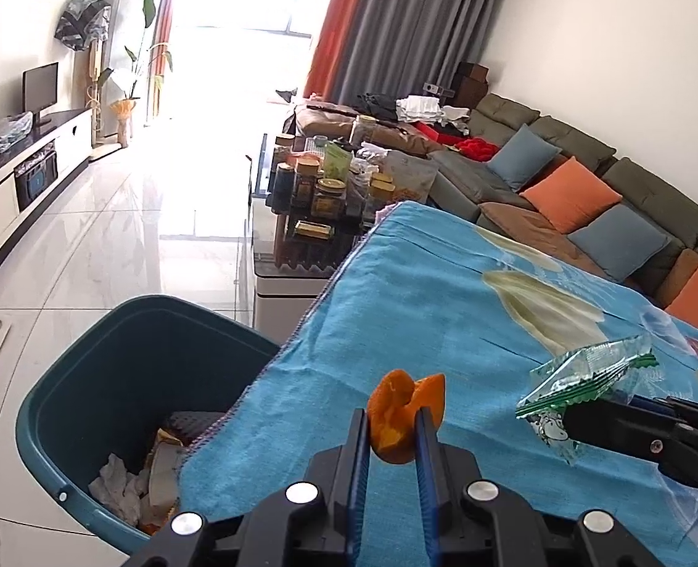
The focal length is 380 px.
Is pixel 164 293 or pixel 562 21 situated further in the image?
pixel 562 21

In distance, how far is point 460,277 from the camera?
343mm

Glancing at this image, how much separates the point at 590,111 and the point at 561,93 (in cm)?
36.7

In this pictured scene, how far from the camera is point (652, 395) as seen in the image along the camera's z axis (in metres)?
0.267

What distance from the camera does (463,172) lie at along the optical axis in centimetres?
201.0

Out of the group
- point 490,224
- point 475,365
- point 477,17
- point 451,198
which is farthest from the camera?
point 477,17

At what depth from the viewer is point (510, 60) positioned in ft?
9.375

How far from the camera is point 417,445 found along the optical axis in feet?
0.317

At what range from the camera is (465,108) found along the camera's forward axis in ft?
9.657

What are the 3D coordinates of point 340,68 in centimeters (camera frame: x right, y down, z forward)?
(-12.8, -203.2, 317.2)

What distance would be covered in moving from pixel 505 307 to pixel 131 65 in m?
3.336

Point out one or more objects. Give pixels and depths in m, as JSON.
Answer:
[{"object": "blue flowered cloth", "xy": [449, 307], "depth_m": 0.303}, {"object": "teal bin", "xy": [97, 393], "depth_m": 0.270}]

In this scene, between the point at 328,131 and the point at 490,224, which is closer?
the point at 490,224

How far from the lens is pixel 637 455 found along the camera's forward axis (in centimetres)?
9.8

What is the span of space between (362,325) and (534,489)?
6.05 inches

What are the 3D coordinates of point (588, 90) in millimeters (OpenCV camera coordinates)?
(1615, -1422, 2033)

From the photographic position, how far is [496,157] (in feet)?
7.341

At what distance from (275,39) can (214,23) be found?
667 mm
